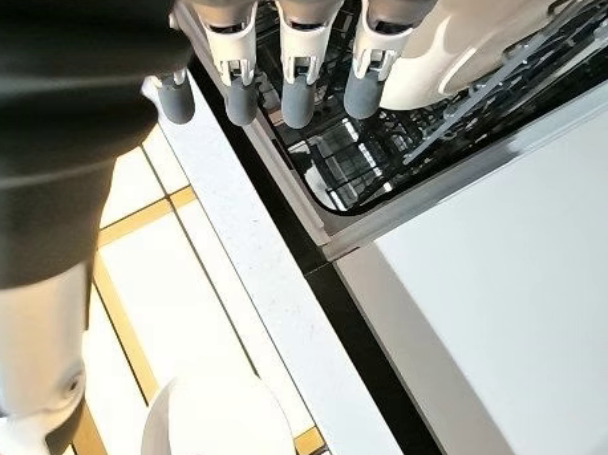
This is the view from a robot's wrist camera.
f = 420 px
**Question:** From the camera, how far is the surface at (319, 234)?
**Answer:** I'd say 11.6 inches.

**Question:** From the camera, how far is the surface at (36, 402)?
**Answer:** I'd say 2.8 inches.

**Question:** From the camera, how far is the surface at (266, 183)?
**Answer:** I'd say 11.7 inches.

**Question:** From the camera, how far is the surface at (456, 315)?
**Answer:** I'd say 11.7 inches.

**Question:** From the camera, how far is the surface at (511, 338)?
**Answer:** I'd say 11.8 inches.

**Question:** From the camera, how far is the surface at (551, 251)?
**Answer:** I'd say 12.5 inches.

